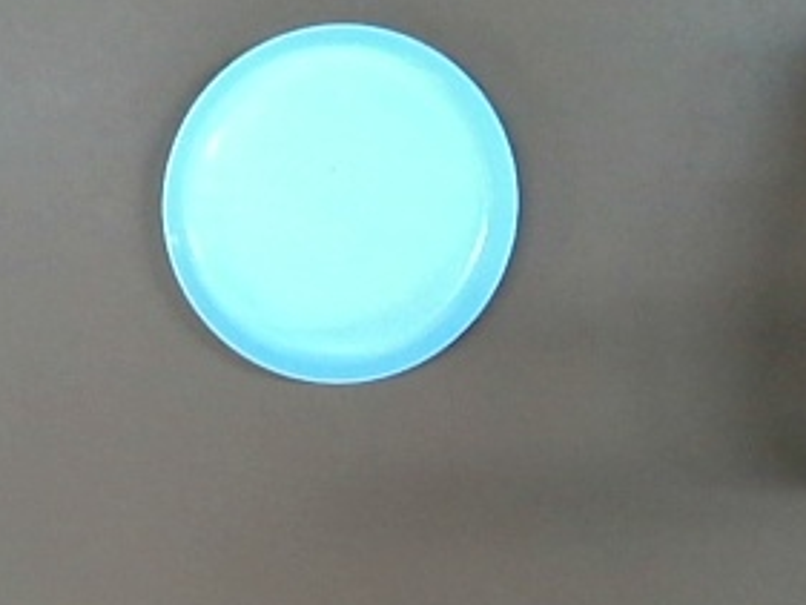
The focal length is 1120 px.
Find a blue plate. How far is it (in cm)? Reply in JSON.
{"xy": [339, 176], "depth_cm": 59.1}
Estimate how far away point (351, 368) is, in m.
0.604
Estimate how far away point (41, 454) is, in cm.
62.8
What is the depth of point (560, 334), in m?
0.611
